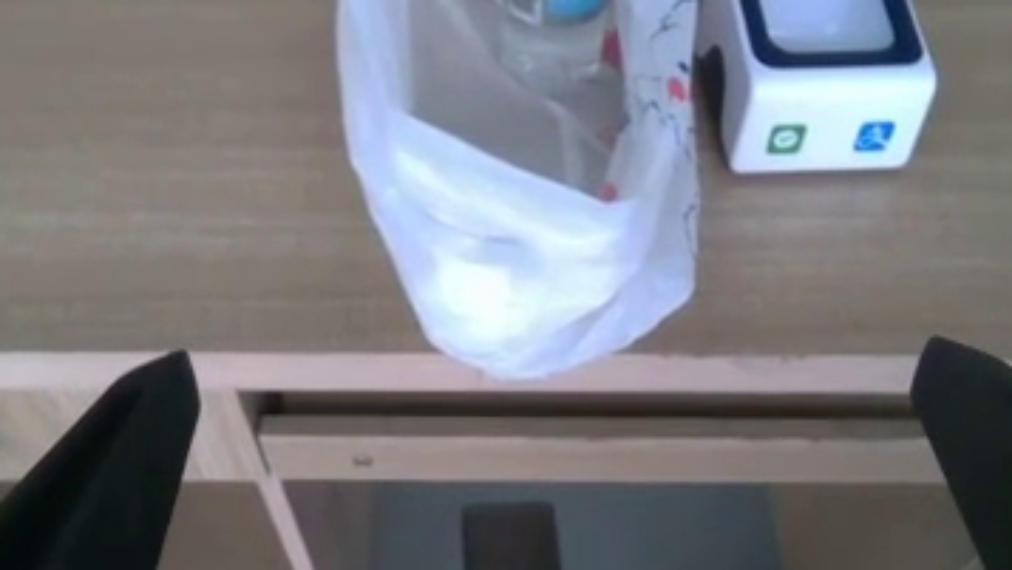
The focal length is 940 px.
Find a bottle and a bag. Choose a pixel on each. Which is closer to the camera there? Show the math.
Bottle: at (537, 46), depth ≈ 48.6 cm
Bag: at (531, 188), depth ≈ 32.2 cm
Compare the depths: 32.2 < 48.6
Closer to the camera: bag
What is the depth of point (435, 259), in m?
0.35
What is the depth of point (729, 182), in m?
0.48
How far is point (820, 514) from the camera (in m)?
1.00
